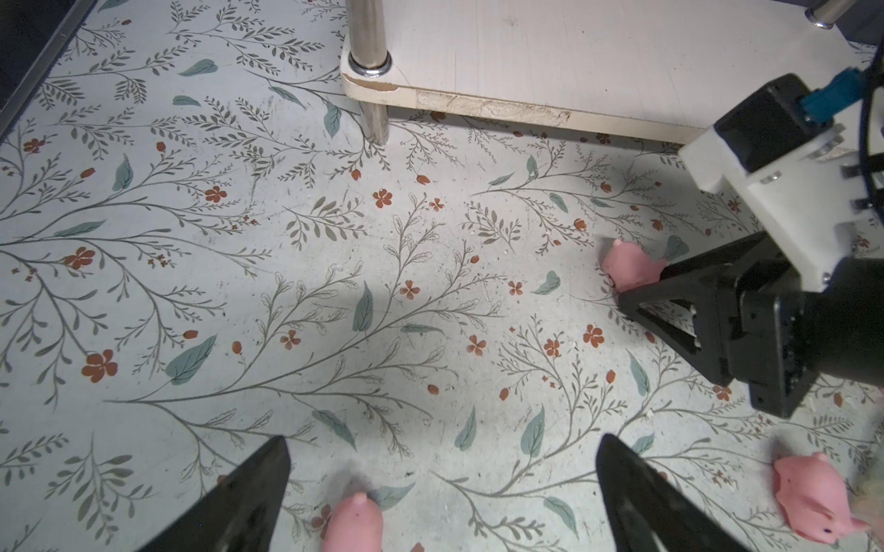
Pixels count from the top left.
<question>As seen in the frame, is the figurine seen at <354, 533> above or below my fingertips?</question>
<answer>below</answer>
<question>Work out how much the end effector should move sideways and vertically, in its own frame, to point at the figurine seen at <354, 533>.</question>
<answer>1.7 in left / 3.6 in down</answer>
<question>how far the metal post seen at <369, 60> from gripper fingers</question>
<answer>~9.0 in</answer>
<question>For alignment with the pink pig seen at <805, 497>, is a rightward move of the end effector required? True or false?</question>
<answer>true</answer>
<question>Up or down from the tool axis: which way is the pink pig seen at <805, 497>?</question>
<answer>down</answer>
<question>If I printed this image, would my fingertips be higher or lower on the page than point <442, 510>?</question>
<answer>higher</answer>
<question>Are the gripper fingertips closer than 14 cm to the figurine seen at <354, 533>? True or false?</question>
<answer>true</answer>
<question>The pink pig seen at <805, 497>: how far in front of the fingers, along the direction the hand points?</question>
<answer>~2.1 in</answer>
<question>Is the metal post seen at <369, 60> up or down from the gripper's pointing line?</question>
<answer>up</answer>
